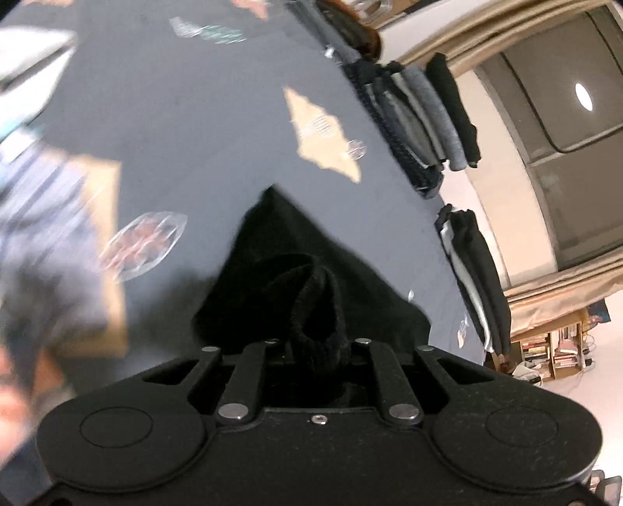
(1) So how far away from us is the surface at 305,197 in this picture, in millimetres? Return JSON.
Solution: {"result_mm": 447}
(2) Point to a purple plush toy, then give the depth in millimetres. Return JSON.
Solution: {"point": null, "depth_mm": null}
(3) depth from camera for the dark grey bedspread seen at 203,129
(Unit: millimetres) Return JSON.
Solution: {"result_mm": 328}
